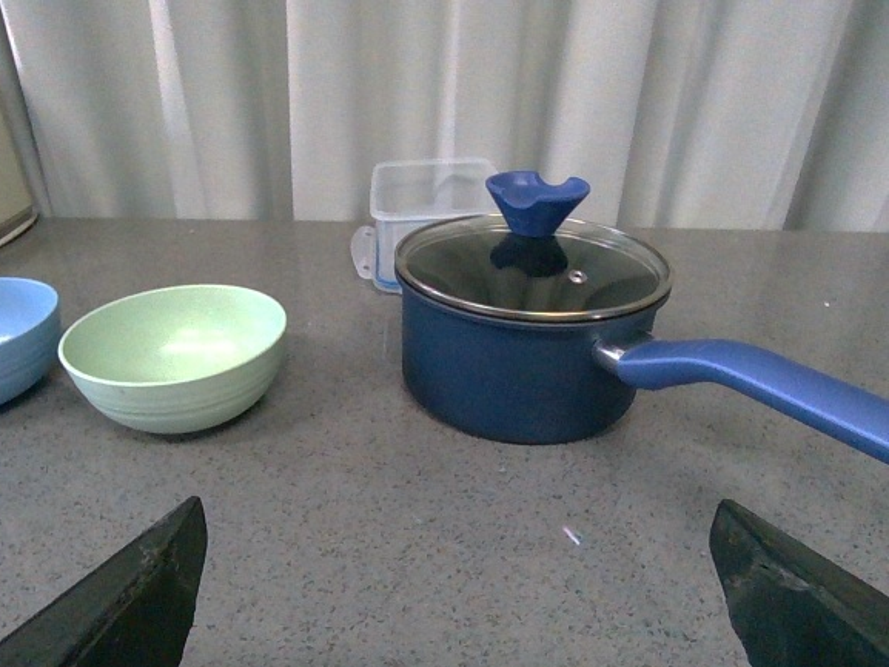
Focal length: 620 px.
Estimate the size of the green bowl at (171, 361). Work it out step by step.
True size ≈ 12.6 cm
Opposite edges: (60, 359), (282, 359)
Size in pixels = 282 − 60 = 222 px
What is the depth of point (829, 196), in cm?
73.9
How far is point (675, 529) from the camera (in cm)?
30.9
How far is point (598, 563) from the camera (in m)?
0.29
